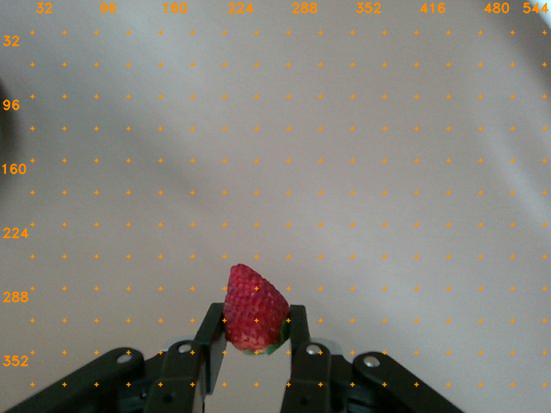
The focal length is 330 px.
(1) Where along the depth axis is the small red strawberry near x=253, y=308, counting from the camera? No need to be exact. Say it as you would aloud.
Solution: Fourteen centimetres.
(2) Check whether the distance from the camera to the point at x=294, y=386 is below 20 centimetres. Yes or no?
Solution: Yes.
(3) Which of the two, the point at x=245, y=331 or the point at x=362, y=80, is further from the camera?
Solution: The point at x=362, y=80.
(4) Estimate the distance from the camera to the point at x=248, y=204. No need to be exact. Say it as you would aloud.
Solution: Thirty-four centimetres.
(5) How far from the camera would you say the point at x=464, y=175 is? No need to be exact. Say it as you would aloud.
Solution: Thirty-five centimetres.
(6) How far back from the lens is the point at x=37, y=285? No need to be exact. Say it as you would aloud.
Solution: Thirty-three centimetres.
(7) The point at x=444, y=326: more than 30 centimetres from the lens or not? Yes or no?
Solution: Yes.
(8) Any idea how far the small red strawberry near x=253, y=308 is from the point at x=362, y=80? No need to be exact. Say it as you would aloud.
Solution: Twenty-seven centimetres.
